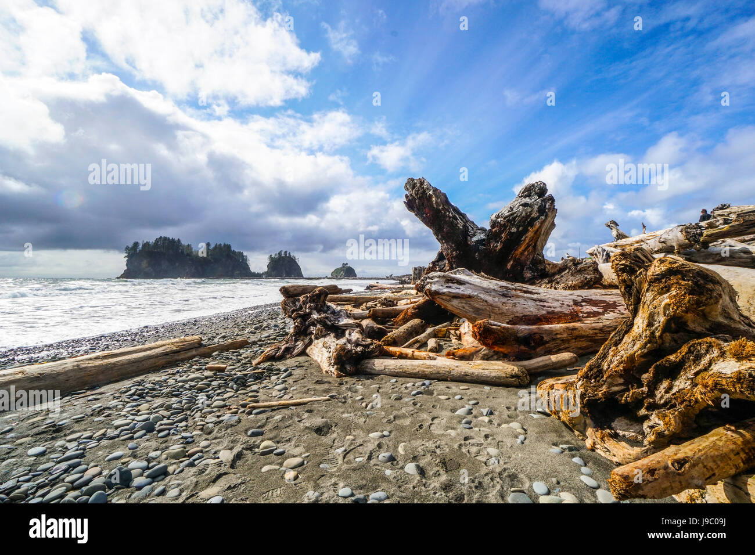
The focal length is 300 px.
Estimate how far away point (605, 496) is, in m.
2.38
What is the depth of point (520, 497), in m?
2.40
